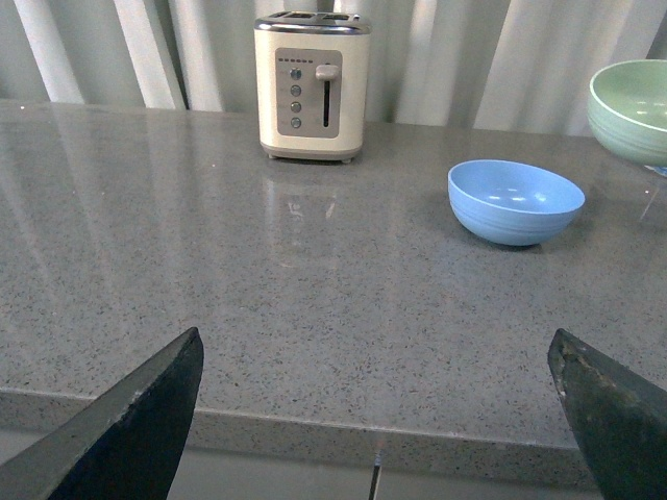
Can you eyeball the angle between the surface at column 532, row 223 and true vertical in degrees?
~12 degrees
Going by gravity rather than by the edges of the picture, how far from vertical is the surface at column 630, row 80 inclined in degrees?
~8 degrees
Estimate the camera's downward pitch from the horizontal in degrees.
~32 degrees
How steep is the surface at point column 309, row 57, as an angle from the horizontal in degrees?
~83 degrees
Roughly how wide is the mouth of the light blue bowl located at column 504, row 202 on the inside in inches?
~4.9 inches
